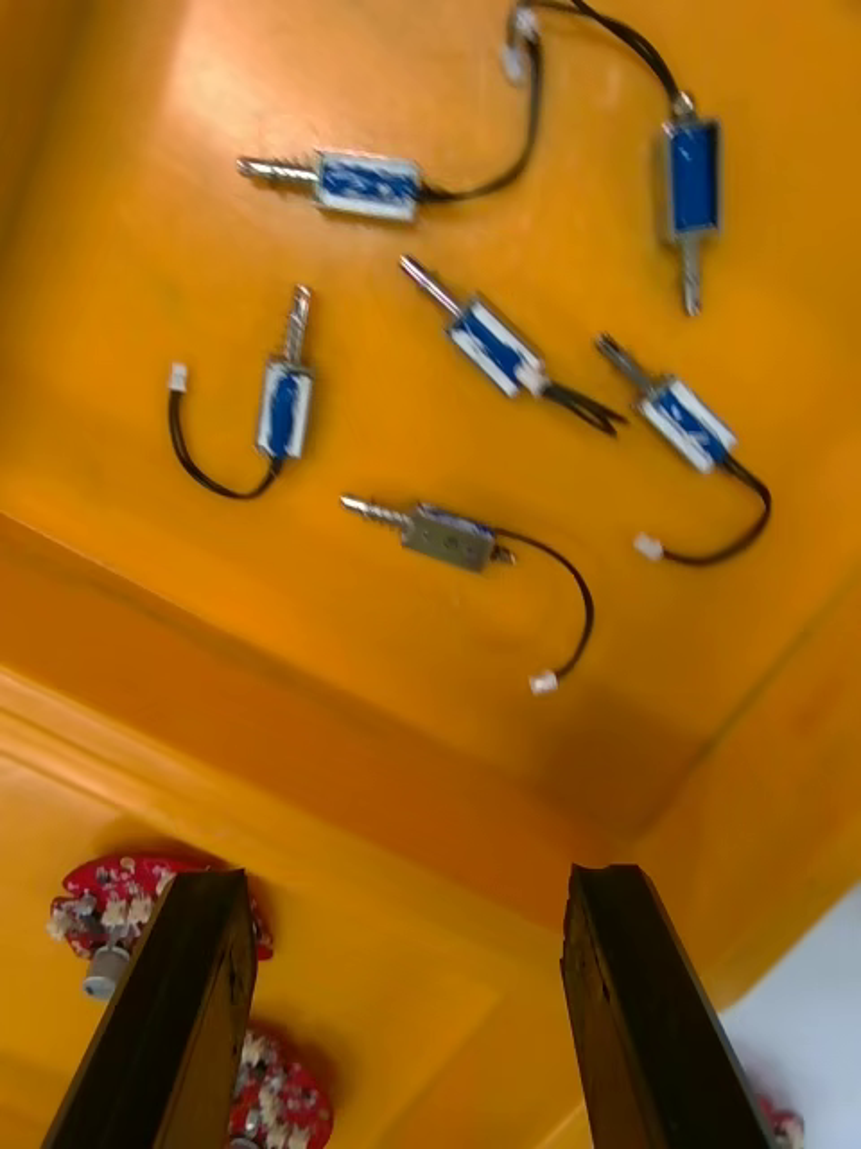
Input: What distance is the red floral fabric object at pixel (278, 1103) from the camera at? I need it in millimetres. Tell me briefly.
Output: 324 mm, roughly.
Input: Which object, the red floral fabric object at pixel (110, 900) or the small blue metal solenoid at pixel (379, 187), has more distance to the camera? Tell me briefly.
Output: Farther: the red floral fabric object
